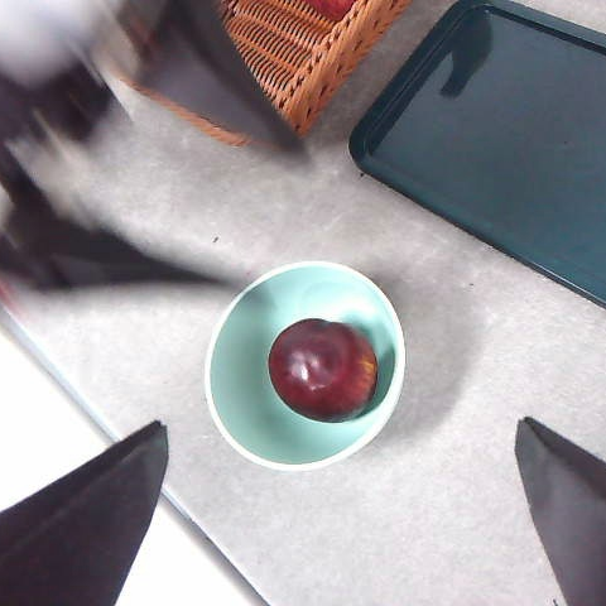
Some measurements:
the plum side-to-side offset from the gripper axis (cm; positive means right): -1
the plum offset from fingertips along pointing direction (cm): 17
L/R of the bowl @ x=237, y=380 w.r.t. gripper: left
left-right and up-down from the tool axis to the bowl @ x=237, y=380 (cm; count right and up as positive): -6, -10
